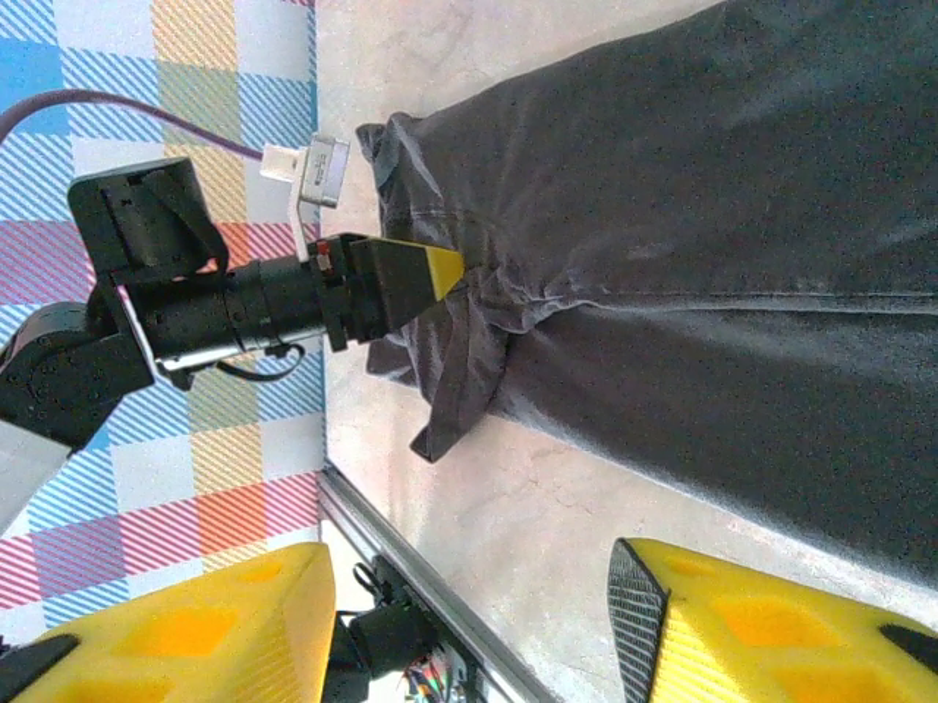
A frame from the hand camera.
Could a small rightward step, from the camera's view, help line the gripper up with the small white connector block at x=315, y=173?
no

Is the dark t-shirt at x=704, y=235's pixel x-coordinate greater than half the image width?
yes

